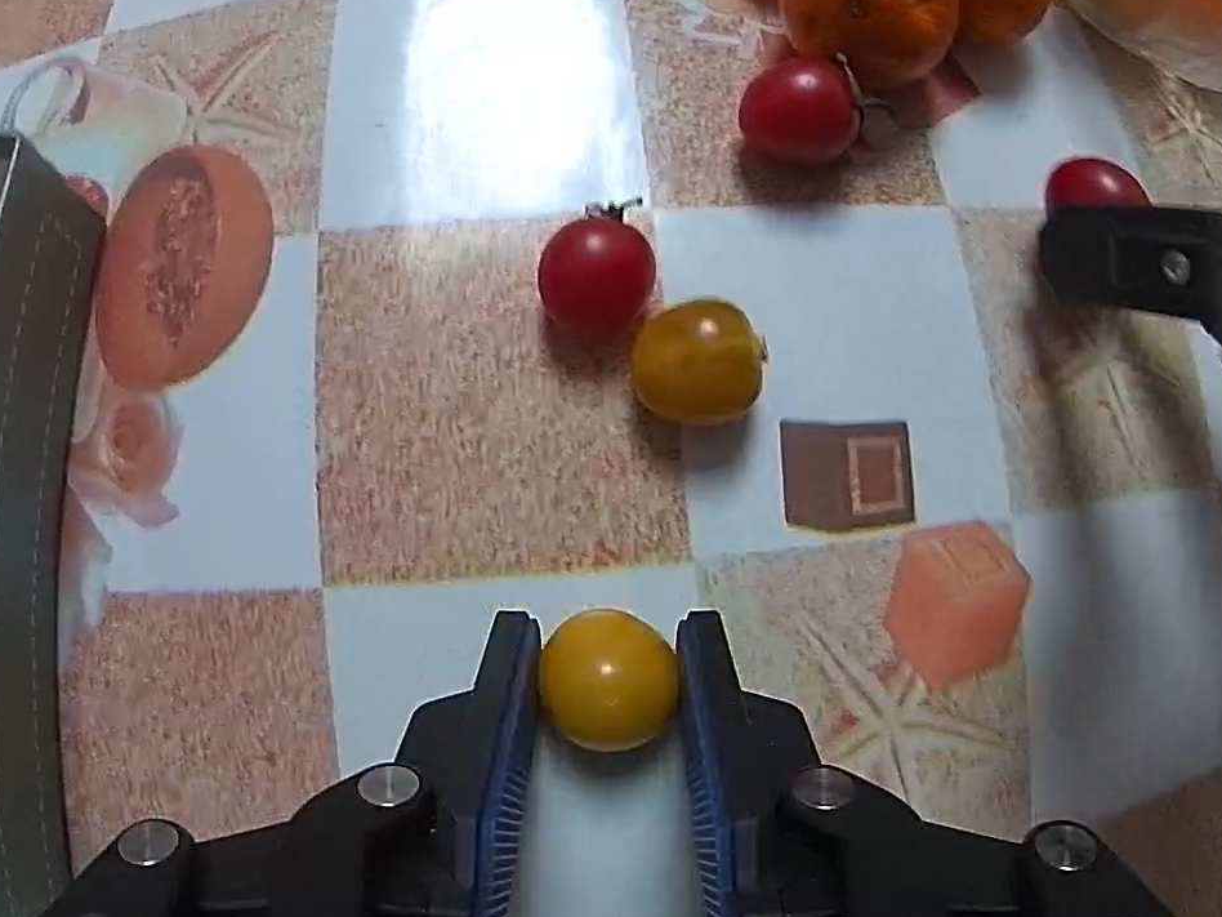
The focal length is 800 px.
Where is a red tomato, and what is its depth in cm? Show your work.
Pixel: (594, 274)
Endpoints: (588, 207), (606, 346)
Apparent size = √((606 - 588)² + (346 - 207)²) = 140 px
Real size ≈ 2.3 cm
Distance = focal length · real size / apparent size = 800 · 2.3 / 140 = 13.1 cm
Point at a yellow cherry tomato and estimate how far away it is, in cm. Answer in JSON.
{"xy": [609, 680], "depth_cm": 10.6}
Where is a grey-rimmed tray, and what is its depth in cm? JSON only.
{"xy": [8, 453], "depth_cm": 10.7}
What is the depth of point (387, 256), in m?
0.139
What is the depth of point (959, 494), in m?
0.138
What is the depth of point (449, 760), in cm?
8.1
